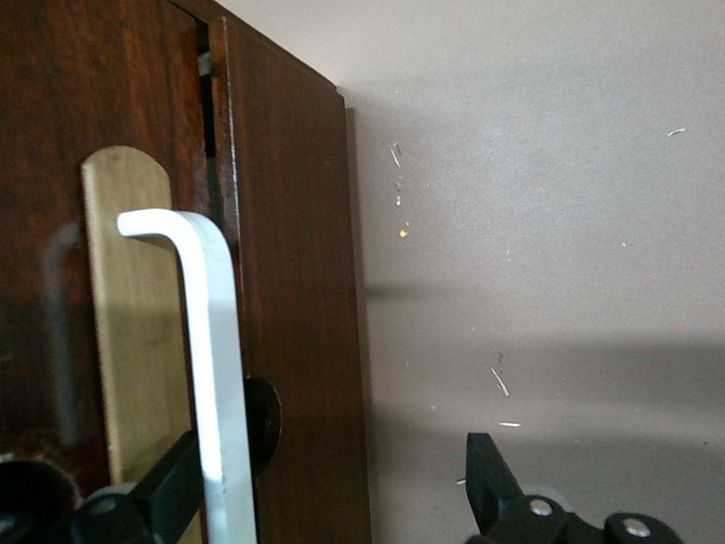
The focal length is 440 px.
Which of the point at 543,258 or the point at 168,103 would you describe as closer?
the point at 168,103

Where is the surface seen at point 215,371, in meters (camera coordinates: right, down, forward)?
(-0.042, 0.027, 0.123)

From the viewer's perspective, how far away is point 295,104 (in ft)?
0.689

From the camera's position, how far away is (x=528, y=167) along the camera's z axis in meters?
0.229

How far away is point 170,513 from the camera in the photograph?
0.403ft

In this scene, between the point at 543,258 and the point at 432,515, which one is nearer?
the point at 543,258

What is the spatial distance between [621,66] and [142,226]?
0.222 meters

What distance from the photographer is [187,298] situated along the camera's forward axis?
4.90 inches

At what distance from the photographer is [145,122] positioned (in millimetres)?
141

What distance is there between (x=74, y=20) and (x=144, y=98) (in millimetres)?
26

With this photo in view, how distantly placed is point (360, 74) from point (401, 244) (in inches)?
4.16

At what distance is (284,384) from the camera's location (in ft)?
0.633

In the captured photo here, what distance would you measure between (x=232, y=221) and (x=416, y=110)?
13.6 cm

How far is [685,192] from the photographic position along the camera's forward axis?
20.1 cm

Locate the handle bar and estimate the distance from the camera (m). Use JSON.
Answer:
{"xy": [214, 362], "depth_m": 0.123}

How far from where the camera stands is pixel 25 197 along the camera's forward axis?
4.23 inches

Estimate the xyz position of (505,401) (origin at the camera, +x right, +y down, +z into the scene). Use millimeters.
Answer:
(77, 69, 243)

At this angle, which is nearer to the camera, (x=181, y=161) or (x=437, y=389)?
(x=181, y=161)
